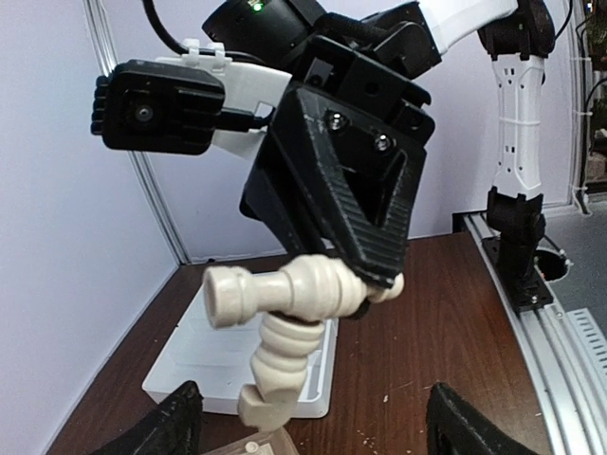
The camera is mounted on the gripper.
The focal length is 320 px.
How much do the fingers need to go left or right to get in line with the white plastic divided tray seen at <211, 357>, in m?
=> 0.16 meters to the left
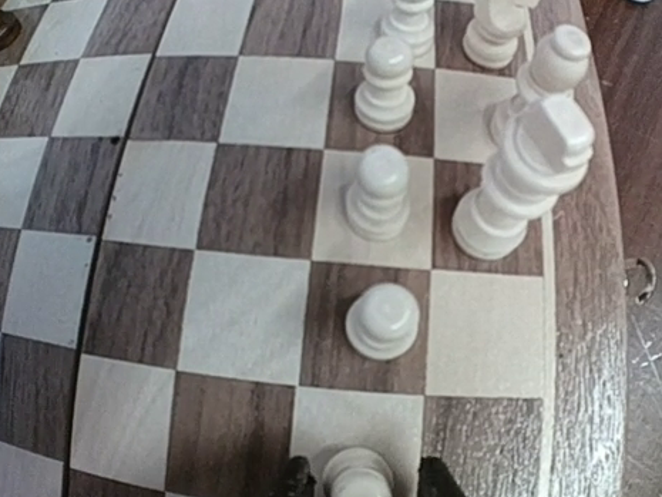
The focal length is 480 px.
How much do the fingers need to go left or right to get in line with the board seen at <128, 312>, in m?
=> 0.06 meters to the left
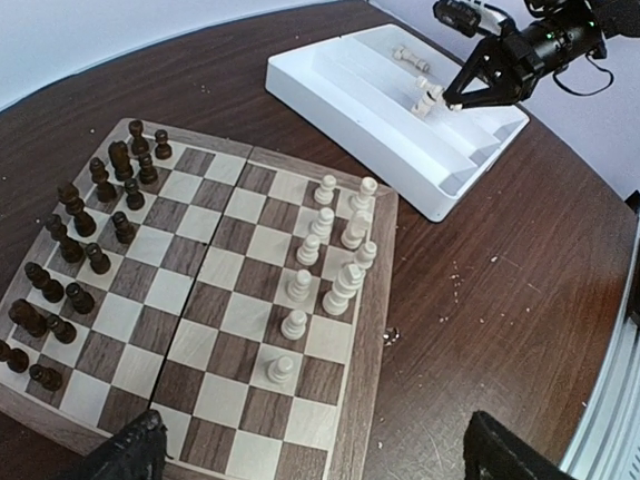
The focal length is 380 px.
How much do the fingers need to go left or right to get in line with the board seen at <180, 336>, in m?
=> 0.09 meters to the left
